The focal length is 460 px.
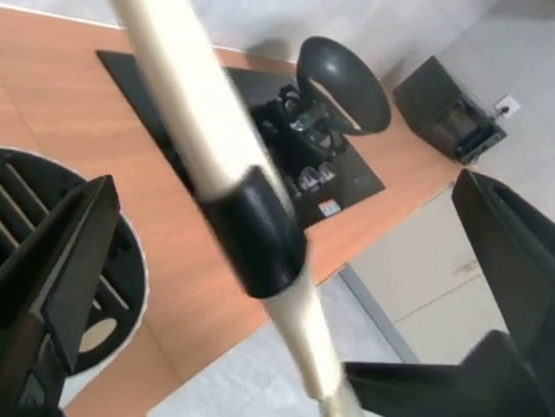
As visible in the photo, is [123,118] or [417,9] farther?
[417,9]

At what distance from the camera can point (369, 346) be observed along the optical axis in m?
2.096

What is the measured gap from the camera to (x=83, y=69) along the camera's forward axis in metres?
0.701

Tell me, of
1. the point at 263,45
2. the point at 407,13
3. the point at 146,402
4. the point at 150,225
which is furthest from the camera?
the point at 407,13

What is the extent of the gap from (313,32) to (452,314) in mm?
1452

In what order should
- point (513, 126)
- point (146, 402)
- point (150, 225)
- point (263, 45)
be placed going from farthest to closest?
point (513, 126) > point (263, 45) > point (150, 225) > point (146, 402)

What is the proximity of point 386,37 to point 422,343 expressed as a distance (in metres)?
1.401

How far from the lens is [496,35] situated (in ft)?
6.136

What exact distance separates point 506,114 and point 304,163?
1.317m

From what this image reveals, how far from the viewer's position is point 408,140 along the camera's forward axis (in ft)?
5.510

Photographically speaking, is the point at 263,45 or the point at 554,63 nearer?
the point at 263,45

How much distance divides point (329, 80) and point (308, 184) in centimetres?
35.8

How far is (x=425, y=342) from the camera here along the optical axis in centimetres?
215.8

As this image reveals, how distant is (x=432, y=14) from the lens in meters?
1.596

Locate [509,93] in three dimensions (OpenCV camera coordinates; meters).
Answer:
(0.941, -0.470, 1.880)

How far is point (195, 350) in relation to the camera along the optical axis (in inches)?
20.82

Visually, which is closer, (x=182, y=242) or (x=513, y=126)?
(x=182, y=242)

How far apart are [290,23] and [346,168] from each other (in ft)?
1.261

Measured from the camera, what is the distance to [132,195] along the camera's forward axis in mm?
605

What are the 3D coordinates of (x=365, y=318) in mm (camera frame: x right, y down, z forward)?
(420, 526, 2203)

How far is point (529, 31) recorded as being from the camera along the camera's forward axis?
181.5cm

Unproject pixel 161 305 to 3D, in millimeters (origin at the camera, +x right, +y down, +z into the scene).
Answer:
(-138, 115, 532)

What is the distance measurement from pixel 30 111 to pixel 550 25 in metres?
1.912
